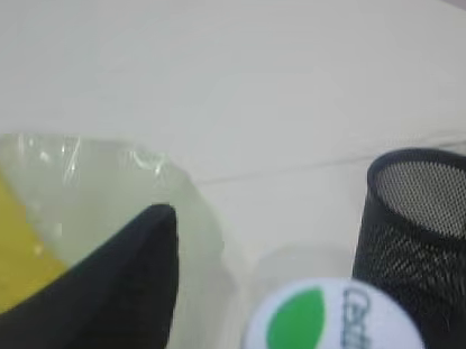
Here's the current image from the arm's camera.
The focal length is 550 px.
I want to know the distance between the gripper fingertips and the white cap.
approximately 3.2 centimetres
